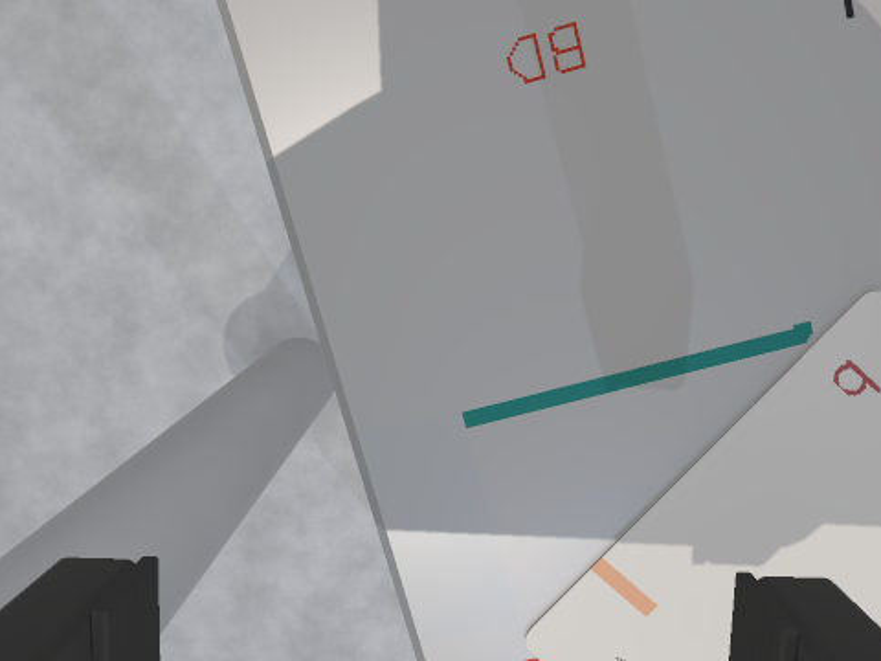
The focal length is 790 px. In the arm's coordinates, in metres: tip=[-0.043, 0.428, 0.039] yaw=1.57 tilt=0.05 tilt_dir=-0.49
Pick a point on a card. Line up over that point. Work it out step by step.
Card: pixel (826, 496)
Spot straight below the gripper: (454, 525)
Gap right in the image ≈ 0.063 m
Gap up in the image ≈ 0.008 m
Image right, in the arm's axes = (cos(yaw), sin(yaw)) = (cos(1.57), sin(1.57)) = (0.001, 1.000)
Image up, in the arm's axes = (-sin(yaw), cos(yaw)) = (-1.000, 0.001)
Move = gap right × image right + gap up × image up = 0.063 × (0.001, 1.000) + 0.008 × (-1.000, 0.001) = (-0.008, 0.063) m
Target = tip + move = (-0.043, 0.428) + (-0.008, 0.063) = (-0.051, 0.491) m
Length of the move = √((-0.008)² + 0.063²) = 0.064 m
Lined up before moving (within 0.02 m)? 0.064 ≥ 0.02, so no
